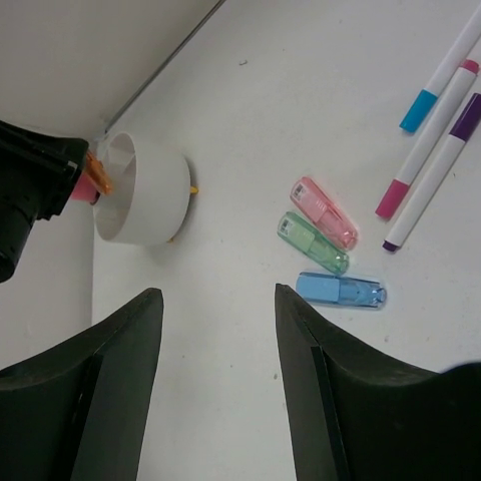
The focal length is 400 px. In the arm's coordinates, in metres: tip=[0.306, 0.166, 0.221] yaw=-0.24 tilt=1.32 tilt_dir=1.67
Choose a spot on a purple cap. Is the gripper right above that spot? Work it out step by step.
Purple cap: at (478, 104)
Spot straight below the gripper: (458, 318)
Gap right in the picture ≈ 0.042 m
Gap up in the picture ≈ 0.137 m
Picture right, in the arm's axes = (cos(yaw), sin(yaw)) = (cos(-0.24), sin(-0.24)) = (0.971, -0.238)
Picture up, in the arm's axes = (-sin(yaw), cos(yaw)) = (0.238, 0.971)
Move = gap right × picture right + gap up × picture up = 0.042 × (0.971, -0.238) + 0.137 × (0.238, 0.971) = (0.073, 0.123) m
Goal = tip + move = (0.306, 0.166) + (0.073, 0.123) = (0.379, 0.289) m
Distance to move = √(0.073² + 0.123²) = 0.143 m
Lined up (within 0.02 m)? 0.143 ≥ 0.02, so no
